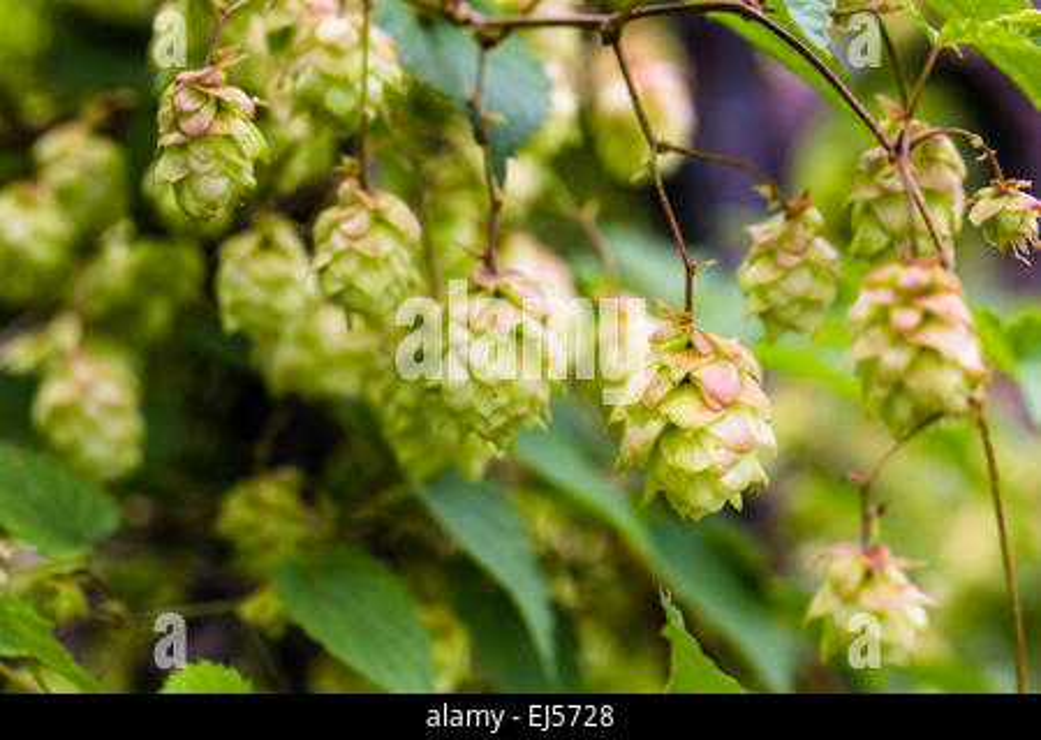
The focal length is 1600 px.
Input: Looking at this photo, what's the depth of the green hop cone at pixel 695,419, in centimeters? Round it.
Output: 28 centimeters
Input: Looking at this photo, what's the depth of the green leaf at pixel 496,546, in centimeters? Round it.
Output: 39 centimeters
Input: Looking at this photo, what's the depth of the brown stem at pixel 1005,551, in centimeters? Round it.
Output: 31 centimeters
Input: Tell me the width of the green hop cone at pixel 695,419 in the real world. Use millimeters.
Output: 28 millimeters
